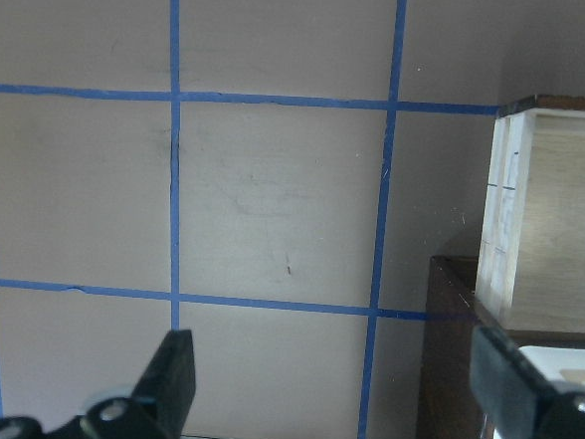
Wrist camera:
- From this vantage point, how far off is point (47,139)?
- 54.9 cm
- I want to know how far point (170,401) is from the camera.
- 11.2 cm
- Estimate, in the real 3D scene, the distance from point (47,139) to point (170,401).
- 52.8 cm
